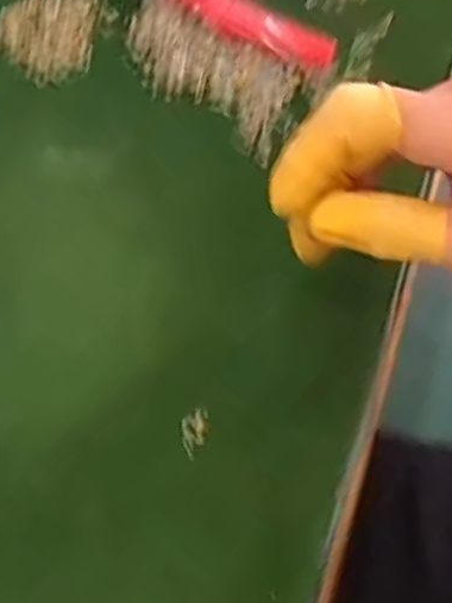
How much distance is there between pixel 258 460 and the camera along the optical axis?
12.57 inches

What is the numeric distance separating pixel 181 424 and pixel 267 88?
17.1 cm

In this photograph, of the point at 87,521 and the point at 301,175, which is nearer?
the point at 301,175

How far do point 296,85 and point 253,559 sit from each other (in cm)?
22.6

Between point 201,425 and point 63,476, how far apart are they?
0.197 ft

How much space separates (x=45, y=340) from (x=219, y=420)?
82 millimetres

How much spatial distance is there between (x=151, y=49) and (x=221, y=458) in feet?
0.675

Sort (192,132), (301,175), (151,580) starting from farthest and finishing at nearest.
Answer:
(192,132) → (151,580) → (301,175)

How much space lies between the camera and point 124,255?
0.339 metres

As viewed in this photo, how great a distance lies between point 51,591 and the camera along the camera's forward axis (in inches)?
11.60

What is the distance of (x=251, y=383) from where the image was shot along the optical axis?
326 millimetres

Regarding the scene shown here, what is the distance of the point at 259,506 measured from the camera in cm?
31.5

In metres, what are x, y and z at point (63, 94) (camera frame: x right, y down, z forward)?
(-0.081, -0.102, 0.381)

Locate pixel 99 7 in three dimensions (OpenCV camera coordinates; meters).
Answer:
(-0.065, -0.150, 0.393)

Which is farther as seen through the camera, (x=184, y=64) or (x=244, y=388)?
(x=184, y=64)

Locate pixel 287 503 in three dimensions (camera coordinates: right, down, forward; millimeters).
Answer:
(25, 83, 315)

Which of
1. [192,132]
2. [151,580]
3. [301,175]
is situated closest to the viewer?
[301,175]

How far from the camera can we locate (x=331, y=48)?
384 mm

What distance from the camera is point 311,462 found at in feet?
1.043

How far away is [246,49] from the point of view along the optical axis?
15.07 inches

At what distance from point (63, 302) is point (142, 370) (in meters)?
0.045

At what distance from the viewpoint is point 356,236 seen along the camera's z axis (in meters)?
0.257

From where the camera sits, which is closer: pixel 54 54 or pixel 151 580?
pixel 151 580
